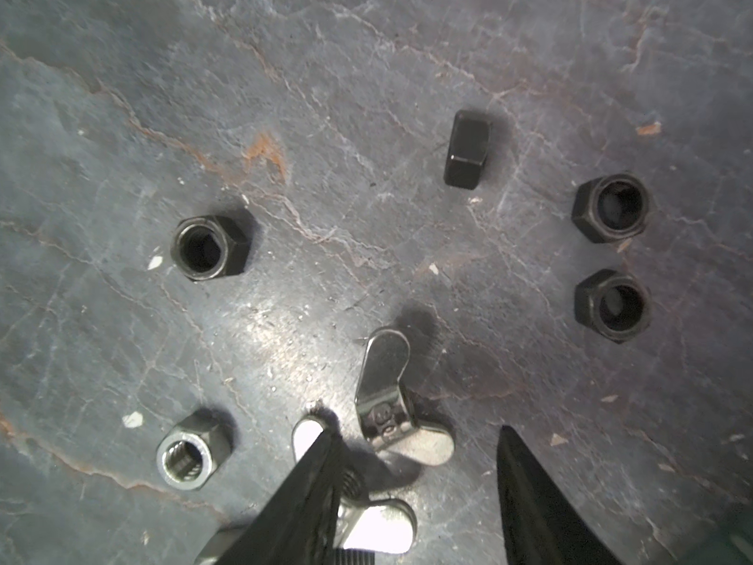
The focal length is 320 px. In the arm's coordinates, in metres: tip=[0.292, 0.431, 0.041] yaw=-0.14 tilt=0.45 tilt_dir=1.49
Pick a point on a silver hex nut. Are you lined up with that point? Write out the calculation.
Silver hex nut: at (184, 457)
Going straight down, the gripper lands at: (417, 419)
Gap right in the picture ~ -0.087 m
Gap up in the picture ~ -0.015 m
Picture right, in the arm's axes = (cos(yaw), sin(yaw)) = (cos(-0.14), sin(-0.14)) = (0.990, -0.140)
Picture up, in the arm's axes = (-sin(yaw), cos(yaw)) = (0.140, 0.990)
Move = gap right * picture right + gap up * picture up = -0.087 * (0.990, -0.140) + (-0.015) * (0.140, 0.990) = (-0.088, -0.003) m
New position = tip + move = (0.292, 0.431) + (-0.088, -0.003) = (0.204, 0.428) m
Distance to move = sqrt((-0.088)**2 + (-0.003)**2) = 0.088 m
Lined up (within 0.02 m)? 0.088 >= 0.02, so no
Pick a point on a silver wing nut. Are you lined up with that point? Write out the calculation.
Silver wing nut: at (388, 391)
Going straight down, the gripper lands at: (417, 419)
Gap right in the picture ~ -0.010 m
Gap up in the picture ~ 0.010 m
Picture right, in the arm's axes = (cos(yaw), sin(yaw)) = (cos(-0.14), sin(-0.14)) = (0.990, -0.140)
Picture up, in the arm's axes = (-sin(yaw), cos(yaw)) = (0.140, 0.990)
Move = gap right * picture right + gap up * picture up = -0.010 * (0.990, -0.140) + 0.010 * (0.140, 0.990) = (-0.009, 0.011) m
New position = tip + move = (0.292, 0.431) + (-0.009, 0.011) = (0.283, 0.442) m
Distance to move = sqrt((-0.009)**2 + 0.011**2) = 0.014 m
Lined up (within 0.02 m)? 0.014 < 0.02, so yes
